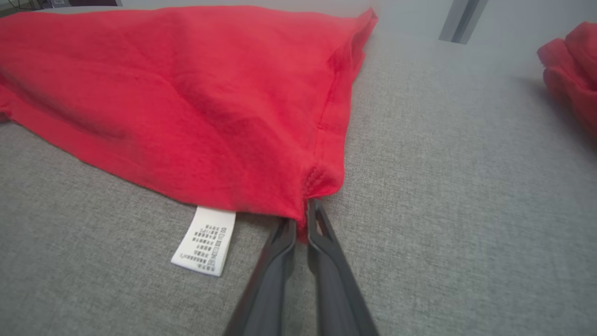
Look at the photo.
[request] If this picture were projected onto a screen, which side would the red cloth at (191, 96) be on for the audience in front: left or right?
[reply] left
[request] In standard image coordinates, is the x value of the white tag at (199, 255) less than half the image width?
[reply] yes
